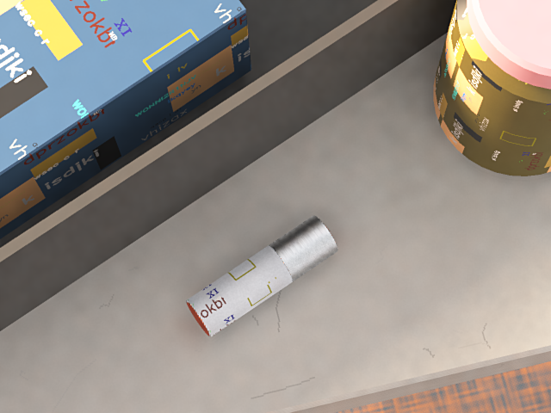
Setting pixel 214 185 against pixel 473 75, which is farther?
pixel 214 185

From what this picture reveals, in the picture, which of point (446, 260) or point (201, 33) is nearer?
point (201, 33)

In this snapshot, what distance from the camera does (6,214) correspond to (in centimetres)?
60.5

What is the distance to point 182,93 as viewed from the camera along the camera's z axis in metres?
0.61

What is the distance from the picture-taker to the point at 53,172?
600 mm

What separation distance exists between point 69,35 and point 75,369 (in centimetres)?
13.8

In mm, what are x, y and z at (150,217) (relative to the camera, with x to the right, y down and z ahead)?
(-52, 4, 615)

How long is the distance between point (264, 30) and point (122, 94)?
10.3 centimetres

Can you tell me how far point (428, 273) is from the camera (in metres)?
0.63

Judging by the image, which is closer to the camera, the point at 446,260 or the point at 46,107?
the point at 46,107

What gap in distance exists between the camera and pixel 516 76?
55.0 cm

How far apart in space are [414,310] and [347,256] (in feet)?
0.12

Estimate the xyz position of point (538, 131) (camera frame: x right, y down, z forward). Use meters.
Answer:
(0.104, -0.030, 0.583)

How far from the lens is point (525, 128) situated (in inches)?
22.93

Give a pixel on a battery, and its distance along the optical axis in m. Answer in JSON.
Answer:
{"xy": [262, 275], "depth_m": 0.606}

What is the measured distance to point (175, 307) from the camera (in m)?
0.62

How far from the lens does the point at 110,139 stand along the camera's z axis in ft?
2.00

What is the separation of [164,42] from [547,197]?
18.1 centimetres
